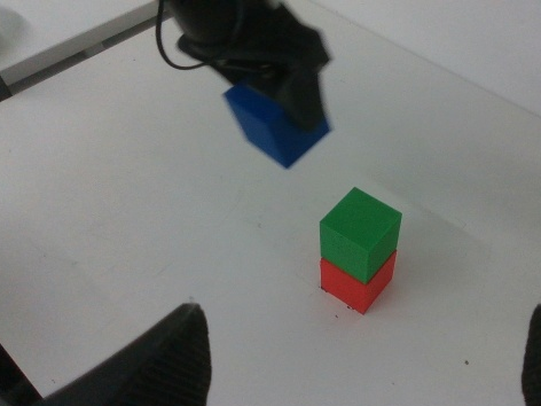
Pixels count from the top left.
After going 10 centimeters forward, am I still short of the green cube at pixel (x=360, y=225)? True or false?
True
